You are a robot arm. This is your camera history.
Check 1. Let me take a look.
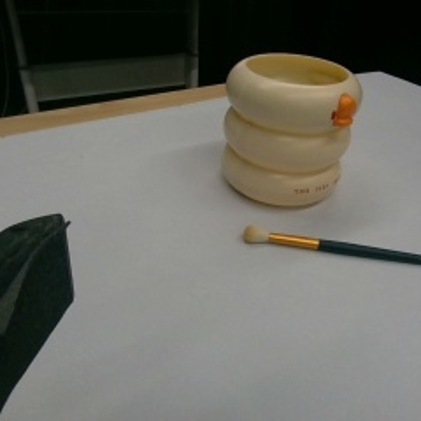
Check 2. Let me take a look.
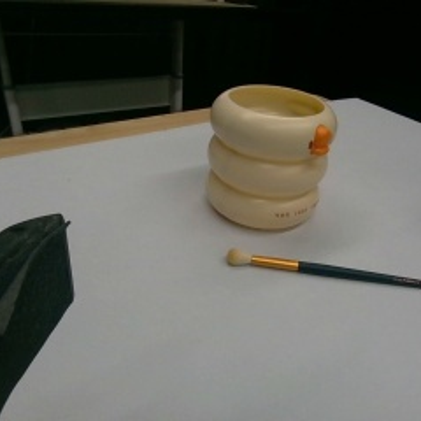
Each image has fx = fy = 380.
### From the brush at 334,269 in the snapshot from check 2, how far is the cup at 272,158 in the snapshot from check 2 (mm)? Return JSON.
{"estimate_mm": 95}

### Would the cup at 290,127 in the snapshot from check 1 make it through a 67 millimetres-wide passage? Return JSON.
{"estimate": false}

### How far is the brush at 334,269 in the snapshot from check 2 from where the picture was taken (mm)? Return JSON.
{"estimate_mm": 285}

